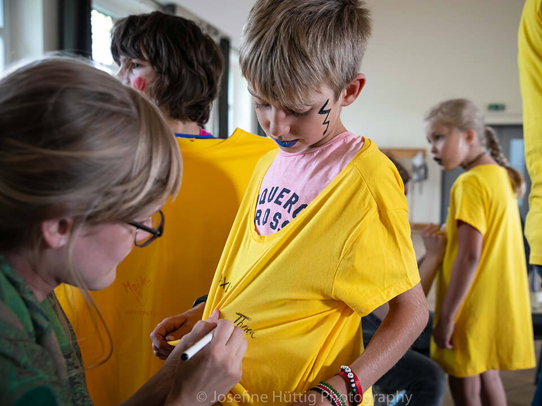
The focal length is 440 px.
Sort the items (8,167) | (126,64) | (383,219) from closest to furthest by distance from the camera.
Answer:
(8,167), (383,219), (126,64)

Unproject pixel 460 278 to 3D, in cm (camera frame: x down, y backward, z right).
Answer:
(33, -190, 82)

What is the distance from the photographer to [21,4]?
2.67 meters

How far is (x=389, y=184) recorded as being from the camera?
0.72m

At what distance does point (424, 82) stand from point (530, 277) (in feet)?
15.4

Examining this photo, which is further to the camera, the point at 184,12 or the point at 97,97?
the point at 184,12

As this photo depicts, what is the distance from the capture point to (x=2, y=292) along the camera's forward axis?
1.81ft

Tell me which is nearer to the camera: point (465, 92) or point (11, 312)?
point (11, 312)

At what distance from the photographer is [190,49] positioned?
123 centimetres

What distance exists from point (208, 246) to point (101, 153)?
0.56 metres

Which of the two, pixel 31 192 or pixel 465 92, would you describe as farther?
pixel 465 92

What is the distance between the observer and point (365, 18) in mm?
803

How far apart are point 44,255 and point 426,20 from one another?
16.1ft

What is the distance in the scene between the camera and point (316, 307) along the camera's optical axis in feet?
2.43

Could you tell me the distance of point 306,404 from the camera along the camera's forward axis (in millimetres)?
715

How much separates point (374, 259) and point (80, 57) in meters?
0.55

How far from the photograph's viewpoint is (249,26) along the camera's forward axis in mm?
801

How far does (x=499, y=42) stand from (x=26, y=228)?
738cm

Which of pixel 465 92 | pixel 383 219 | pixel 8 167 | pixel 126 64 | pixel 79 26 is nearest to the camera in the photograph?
pixel 8 167

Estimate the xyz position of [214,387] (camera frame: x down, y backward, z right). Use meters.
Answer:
(0.30, -0.72, -0.09)

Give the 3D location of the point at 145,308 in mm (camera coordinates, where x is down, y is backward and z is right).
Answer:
(255, -1062, -303)

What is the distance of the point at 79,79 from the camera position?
22.7 inches

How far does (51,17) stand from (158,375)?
2646 millimetres
